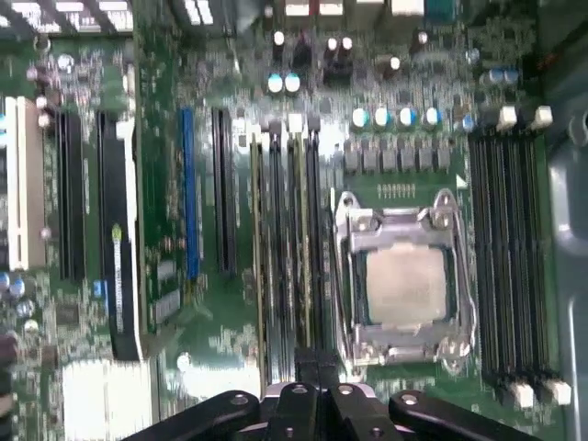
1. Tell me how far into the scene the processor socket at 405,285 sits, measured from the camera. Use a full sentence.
The distance from the camera to the processor socket at 405,285 is 19.6 centimeters.
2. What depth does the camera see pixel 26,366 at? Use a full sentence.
Seen from the camera, pixel 26,366 lies at a depth of 19.1 centimeters.
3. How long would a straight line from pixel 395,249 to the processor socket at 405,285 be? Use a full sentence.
The actual distance between pixel 395,249 and the processor socket at 405,285 is close to 2.0 centimeters.
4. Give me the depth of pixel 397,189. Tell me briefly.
The camera's distance to pixel 397,189 comes out to 20.4 centimeters.
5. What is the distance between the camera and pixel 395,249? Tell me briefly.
The picture puts pixel 395,249 at a depth of 19.7 centimeters.
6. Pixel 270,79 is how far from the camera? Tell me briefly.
The camera's distance to pixel 270,79 comes out to 19.6 centimeters.
